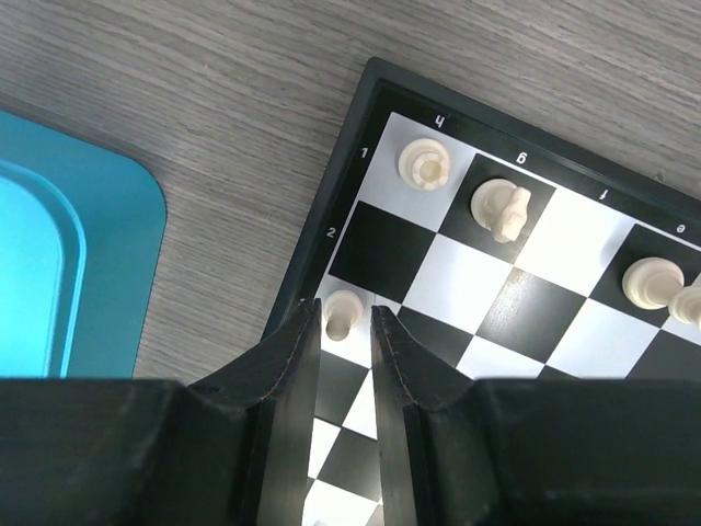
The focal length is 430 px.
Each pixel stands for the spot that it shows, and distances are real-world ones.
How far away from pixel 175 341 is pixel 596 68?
0.677 feet

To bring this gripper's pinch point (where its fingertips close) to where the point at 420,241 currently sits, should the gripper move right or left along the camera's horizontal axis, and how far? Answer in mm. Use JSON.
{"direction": "right", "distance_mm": 28}

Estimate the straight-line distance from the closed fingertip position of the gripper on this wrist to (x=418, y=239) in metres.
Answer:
0.04

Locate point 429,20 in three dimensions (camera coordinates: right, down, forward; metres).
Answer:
(0.028, -0.087, 0.152)

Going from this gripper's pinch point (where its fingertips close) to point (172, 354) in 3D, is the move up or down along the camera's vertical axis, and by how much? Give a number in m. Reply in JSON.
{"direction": "down", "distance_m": 0.025}

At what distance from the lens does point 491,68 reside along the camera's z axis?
155mm

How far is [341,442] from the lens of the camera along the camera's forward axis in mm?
190

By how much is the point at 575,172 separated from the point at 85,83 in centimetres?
18.8

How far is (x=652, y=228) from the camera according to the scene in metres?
0.15

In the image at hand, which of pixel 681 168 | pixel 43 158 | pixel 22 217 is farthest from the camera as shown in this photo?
pixel 22 217

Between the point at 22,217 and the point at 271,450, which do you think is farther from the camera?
the point at 22,217

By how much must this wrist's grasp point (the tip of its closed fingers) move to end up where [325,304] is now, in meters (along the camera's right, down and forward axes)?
(-0.008, -0.002, 0.020)

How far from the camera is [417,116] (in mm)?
147

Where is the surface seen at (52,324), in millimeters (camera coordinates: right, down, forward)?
(-95, 20, 134)

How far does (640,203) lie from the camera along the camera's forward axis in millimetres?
150

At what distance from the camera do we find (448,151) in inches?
5.88

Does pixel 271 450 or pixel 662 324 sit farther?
pixel 662 324

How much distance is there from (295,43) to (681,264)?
0.16 metres

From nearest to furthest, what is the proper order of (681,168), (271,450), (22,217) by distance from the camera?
(271,450) → (681,168) → (22,217)

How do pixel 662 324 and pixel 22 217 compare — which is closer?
pixel 662 324

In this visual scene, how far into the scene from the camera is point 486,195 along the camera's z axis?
0.14 meters

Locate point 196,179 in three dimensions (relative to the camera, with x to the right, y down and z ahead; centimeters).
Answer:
(-6.4, -3.4, 17.6)

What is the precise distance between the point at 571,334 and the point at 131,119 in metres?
0.19

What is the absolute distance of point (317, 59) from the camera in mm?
159

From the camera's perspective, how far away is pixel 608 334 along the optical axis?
165 millimetres

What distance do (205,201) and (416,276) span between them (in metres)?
0.09

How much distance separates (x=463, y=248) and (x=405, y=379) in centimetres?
8.9
